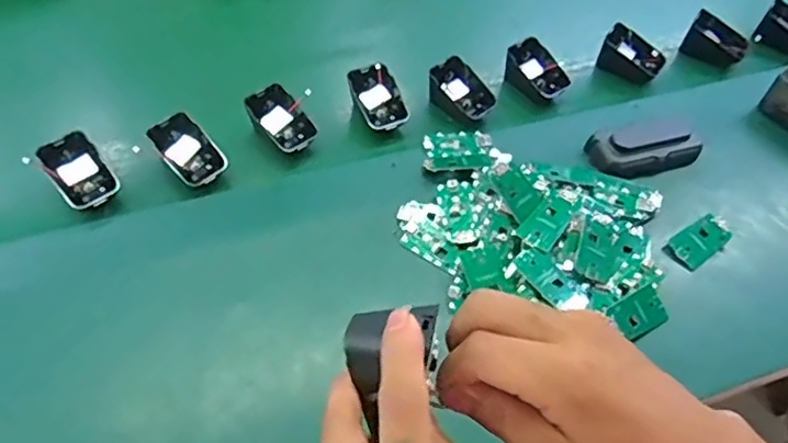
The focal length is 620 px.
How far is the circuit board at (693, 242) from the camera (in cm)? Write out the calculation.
Edges: (673, 259), (724, 221)
Physical size ≈ 5.6 cm
Apparent size = √((724 − 673)² + (259 − 221)²) = 64 px
Depth = focal length × physical size / apparent size = 620 × 5.6 / 64 = 54.2 cm
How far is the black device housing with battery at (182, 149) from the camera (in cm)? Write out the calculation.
Edges: (162, 121), (214, 180)
Physical size ≈ 7.1 cm
Apparent size = √((214 − 162)² + (180 − 121)²) = 79 px
Depth = focal length × physical size / apparent size = 620 × 7.1 / 79 = 55.7 cm
